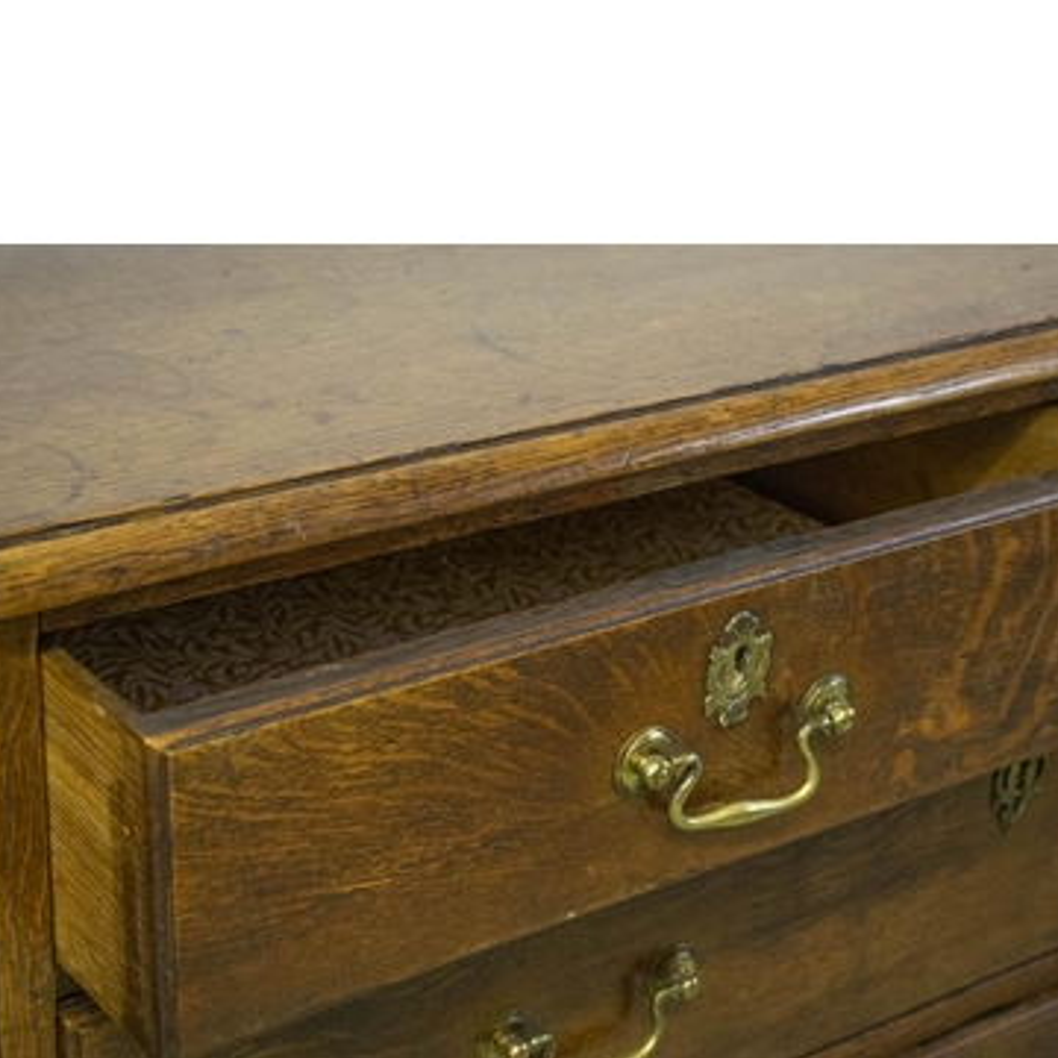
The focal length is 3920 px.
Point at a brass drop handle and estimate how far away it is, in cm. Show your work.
Position in the image: (686, 765)
Edges: (621, 794), (853, 724)
Apparent span = √((853 - 621)² + (794 - 724)²) = 242 px
True span ≈ 9.5 cm
Distance from the camera = focal length · true span / apparent span = 3920 · 9.5 / 242 = 153.9 cm
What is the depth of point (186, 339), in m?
1.613
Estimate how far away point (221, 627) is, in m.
1.579
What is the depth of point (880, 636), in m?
1.579
